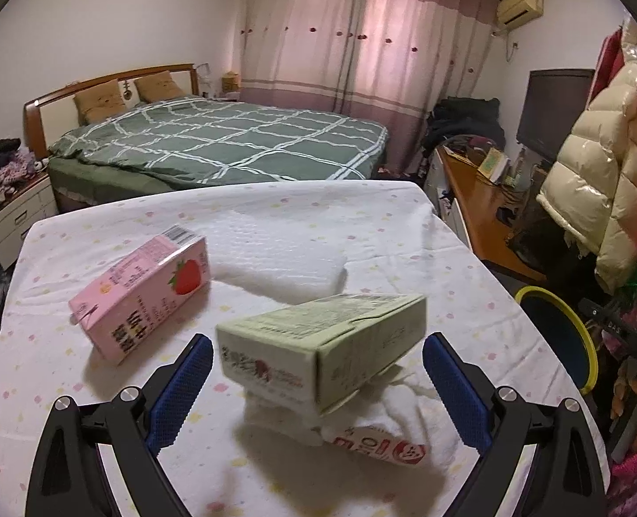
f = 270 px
Query: In this picture, how far from the camera is the white folded paper towel at (272,261)?
1: 259 mm
2: 677 mm
3: 419 mm
Result: 1
Query: Estimate the distance from the camera to the green carton at (321,356).
1: 134 mm
2: 86 mm
Result: 2
Query: Of the table at (272,493) and the pink strawberry milk carton at (141,298), which lies nearer to the camera?
1: the table
2: the pink strawberry milk carton
Result: 1
Query: how far behind point (189,476), depth-wise, is point (324,267)?
1: 266 mm
2: 154 mm
Result: 2
